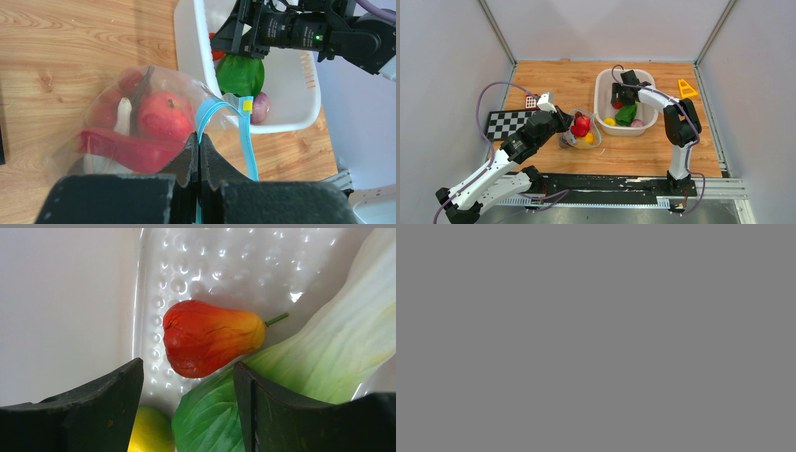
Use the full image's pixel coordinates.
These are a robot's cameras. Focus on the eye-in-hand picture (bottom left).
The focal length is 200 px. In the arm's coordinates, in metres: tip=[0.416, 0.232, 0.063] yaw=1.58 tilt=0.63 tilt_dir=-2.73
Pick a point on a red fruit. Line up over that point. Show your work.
Red fruit: at (210, 337)
Spot straight below the gripper: (187, 363)
Offset right in the image ≈ 0.017 m
Offset up in the image ≈ 0.022 m
Image right, in the arm's axes = (cos(yaw), sin(yaw)) = (cos(1.58), sin(1.58)) = (-0.009, 1.000)
Image up, in the arm's axes = (-sin(yaw), cos(yaw)) = (-1.000, -0.009)
Move = offset right · image right + offset up · image up = 0.017 · (-0.009, 1.000) + 0.022 · (-1.000, -0.009) = (-0.022, 0.017) m
New position = tip + move = (0.416, 0.232) + (-0.022, 0.017) = (0.394, 0.249) m
Distance to move = √((-0.022)² + 0.017²) = 0.028 m
Lined up before moving (within 0.02 m)? 0.028 ≥ 0.02, so no
